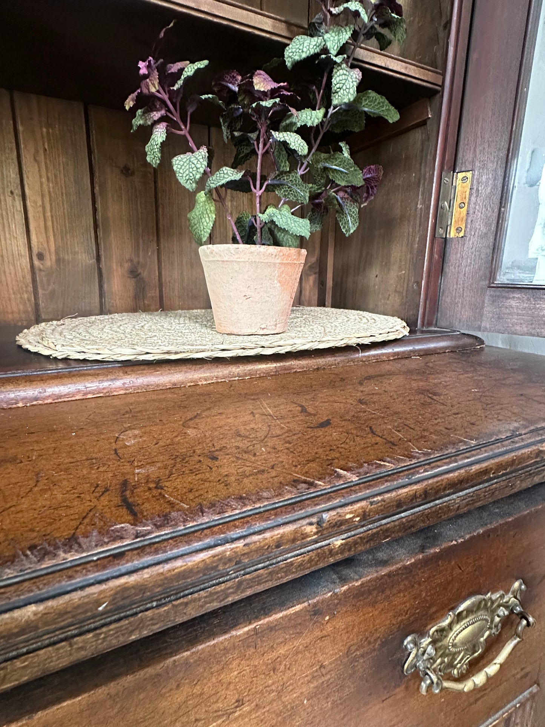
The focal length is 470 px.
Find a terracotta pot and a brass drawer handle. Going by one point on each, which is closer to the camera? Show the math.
Terracotta pot: at (251, 286), depth ≈ 43.1 cm
Brass drawer handle: at (465, 641), depth ≈ 30.4 cm
Depths: 30.4 < 43.1
Closer to the camera: brass drawer handle
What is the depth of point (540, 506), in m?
0.32
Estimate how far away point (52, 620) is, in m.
0.19
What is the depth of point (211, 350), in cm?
39.3
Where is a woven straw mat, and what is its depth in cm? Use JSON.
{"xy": [200, 335], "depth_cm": 44.2}
